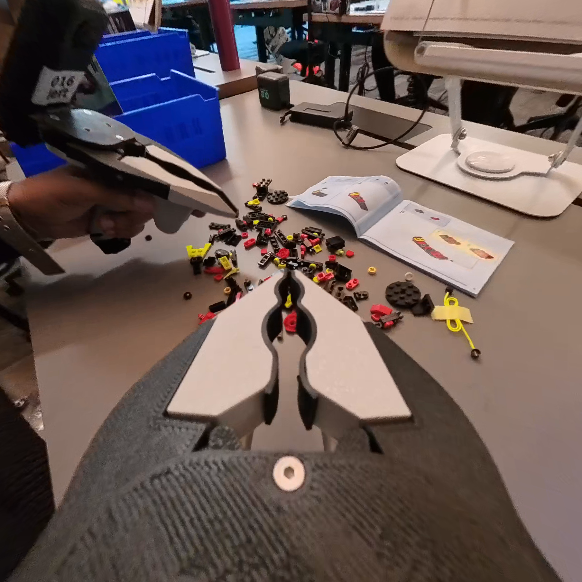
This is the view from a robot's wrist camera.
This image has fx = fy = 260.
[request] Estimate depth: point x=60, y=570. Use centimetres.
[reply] 4 centimetres
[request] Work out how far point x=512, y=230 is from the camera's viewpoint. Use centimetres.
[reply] 31 centimetres
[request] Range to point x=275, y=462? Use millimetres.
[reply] 51 millimetres
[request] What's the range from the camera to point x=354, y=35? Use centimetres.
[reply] 166 centimetres
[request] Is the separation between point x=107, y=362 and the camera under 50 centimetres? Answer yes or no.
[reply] Yes
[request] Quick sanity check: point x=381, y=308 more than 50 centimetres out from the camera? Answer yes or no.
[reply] No
